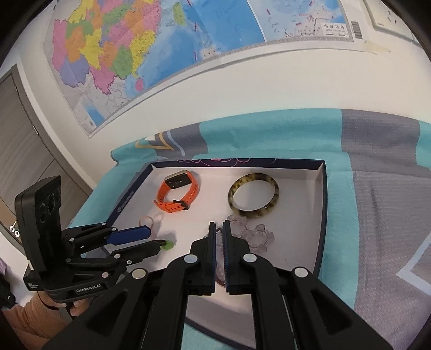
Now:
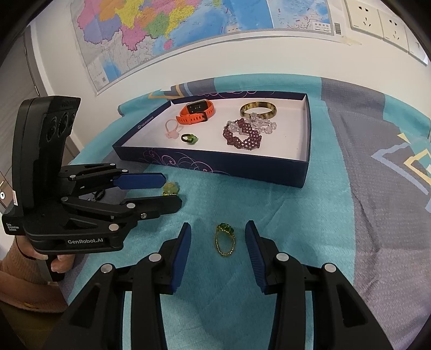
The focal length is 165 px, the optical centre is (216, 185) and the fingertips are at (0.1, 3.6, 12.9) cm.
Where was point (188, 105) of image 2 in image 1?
[166, 180]
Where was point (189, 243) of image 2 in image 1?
out of view
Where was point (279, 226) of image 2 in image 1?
out of view
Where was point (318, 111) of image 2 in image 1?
[340, 182]
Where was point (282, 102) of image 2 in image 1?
[287, 173]
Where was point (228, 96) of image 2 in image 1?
[214, 164]
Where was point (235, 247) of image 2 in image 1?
out of view
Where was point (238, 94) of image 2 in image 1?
[226, 162]
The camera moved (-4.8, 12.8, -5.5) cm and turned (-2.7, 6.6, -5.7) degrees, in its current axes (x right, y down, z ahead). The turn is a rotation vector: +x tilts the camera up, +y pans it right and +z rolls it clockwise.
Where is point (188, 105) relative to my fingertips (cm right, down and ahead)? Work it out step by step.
In image 1: (166, 180)
Lens distortion: too large to triangulate
Estimated depth ≈ 29.3 cm
Right of the camera ≈ -5.6 cm
Down from the camera ≈ -15.7 cm
Offset = (right, down, depth) - fingertips = (-5.6, -15.7, 29.3) - (0.1, 3.6, 12.9) = (-5.7, -19.3, 16.4) cm
Is that point where the fingertips would close? no
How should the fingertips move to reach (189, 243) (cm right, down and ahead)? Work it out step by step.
In image 1: out of view, so can't triangulate
Estimated depth ≈ 11.2 cm
Right of the camera ≈ -2.0 cm
Down from the camera ≈ 4.1 cm
Offset = (right, down, depth) - fingertips = (-2.0, 4.1, 11.2) - (0.1, 3.6, 12.9) = (-2.1, 0.5, -1.7) cm
Is that point where the fingertips would close? maybe
